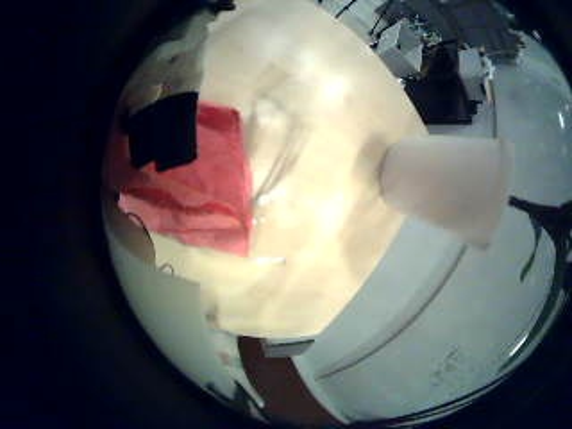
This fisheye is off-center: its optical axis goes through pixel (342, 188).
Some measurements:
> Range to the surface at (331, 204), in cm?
22.1
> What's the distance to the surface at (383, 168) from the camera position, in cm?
25.0
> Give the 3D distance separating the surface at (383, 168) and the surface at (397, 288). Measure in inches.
29.5
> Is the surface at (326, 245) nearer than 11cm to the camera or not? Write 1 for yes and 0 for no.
0
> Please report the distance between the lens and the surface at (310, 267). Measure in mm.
233
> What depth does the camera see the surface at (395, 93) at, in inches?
9.0
